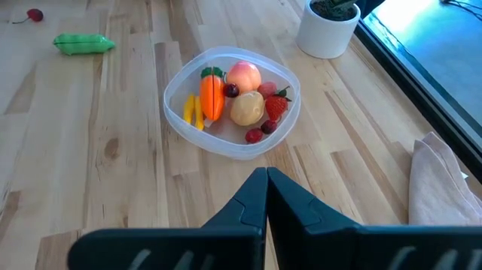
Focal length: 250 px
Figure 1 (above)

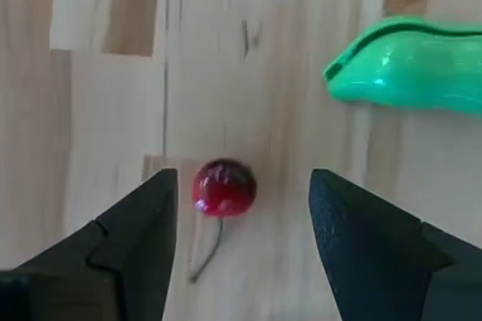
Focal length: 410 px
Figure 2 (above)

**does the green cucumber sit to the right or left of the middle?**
right

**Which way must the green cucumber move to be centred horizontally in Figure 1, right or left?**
right

